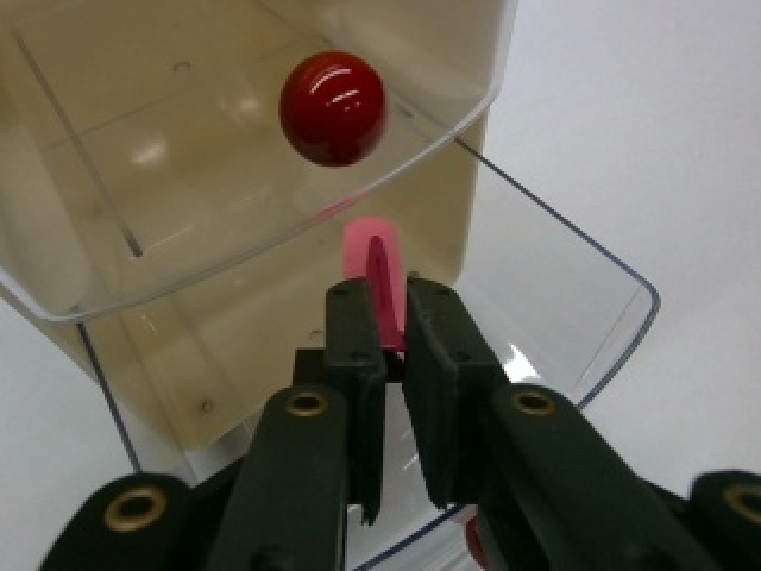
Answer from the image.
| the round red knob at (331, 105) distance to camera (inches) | 3.0 |
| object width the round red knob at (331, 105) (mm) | 16 |
